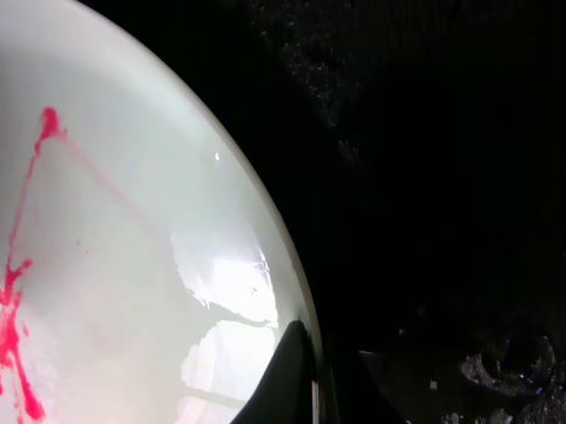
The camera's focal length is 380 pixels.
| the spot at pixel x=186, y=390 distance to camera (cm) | 12.7 |
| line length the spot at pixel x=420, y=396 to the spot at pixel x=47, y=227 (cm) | 12.7 |
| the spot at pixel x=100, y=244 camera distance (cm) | 12.3 |
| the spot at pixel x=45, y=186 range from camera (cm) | 12.5 |
